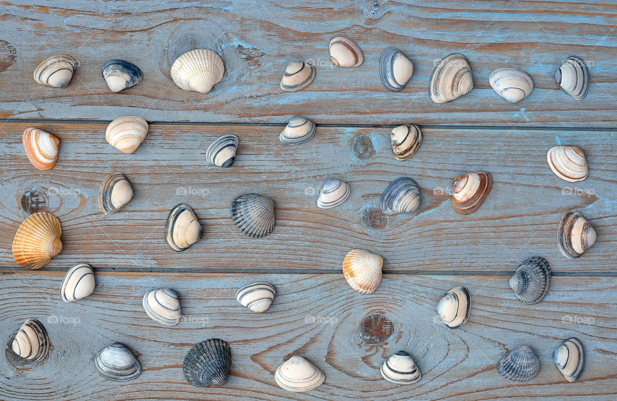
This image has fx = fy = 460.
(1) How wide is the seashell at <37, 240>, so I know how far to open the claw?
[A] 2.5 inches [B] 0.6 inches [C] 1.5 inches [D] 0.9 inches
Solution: [C]
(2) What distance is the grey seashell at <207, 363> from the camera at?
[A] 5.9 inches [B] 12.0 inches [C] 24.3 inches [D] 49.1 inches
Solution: [B]
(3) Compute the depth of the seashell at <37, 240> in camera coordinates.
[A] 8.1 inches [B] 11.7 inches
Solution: [B]
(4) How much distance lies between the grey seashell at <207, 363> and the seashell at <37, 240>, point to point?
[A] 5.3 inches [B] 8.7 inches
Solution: [A]
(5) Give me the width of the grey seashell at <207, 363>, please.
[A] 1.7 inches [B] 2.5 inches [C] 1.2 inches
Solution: [C]
